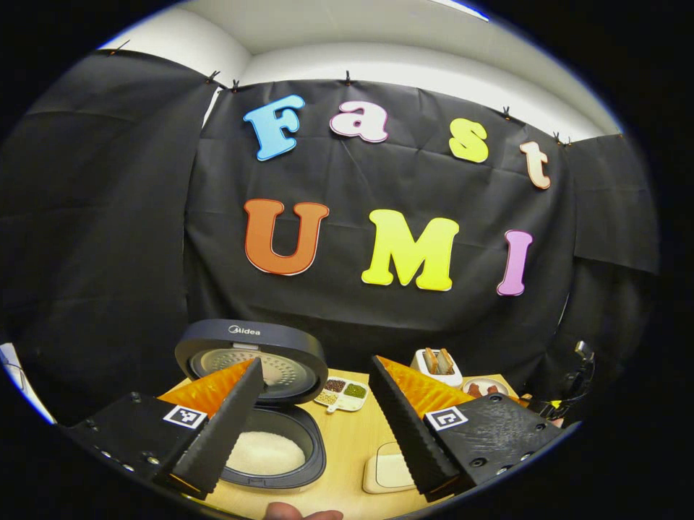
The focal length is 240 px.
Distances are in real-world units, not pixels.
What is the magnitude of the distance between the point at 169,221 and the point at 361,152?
0.769 metres

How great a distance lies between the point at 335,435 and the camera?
0.393 metres

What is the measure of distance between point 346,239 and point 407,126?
584mm

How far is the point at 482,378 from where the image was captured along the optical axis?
2.064 feet

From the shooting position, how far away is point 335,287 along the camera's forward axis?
79.5 centimetres

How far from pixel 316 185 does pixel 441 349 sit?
0.747m

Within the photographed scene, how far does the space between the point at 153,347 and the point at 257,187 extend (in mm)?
830

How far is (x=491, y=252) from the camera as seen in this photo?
2.536 ft

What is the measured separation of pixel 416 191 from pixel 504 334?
0.741 meters

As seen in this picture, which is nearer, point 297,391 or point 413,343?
point 297,391

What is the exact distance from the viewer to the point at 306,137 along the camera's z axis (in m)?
0.762

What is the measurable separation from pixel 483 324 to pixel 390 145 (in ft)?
2.863

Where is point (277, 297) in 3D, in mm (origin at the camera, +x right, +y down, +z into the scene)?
(-246, 152, 790)

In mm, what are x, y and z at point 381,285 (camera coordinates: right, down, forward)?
(121, 101, 797)

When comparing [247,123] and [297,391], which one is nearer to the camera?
[297,391]

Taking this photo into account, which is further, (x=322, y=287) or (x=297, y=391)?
(x=322, y=287)

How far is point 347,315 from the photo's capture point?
787 mm

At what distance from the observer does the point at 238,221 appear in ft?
2.568

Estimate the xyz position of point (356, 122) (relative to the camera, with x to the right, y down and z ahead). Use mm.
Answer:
(50, -613, 756)

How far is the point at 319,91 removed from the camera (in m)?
0.737

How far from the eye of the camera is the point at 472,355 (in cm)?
78.2
